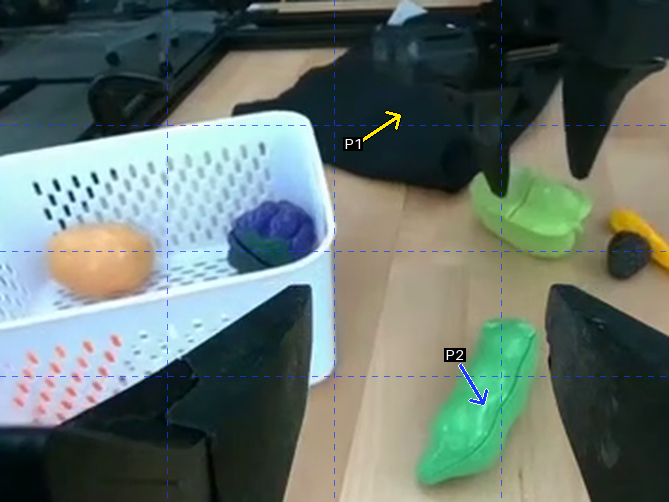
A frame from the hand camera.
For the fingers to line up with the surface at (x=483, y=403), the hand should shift 1.3 inches right.
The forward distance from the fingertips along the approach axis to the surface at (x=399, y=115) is 15.4 inches.
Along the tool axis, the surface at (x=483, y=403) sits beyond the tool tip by 4.4 inches.
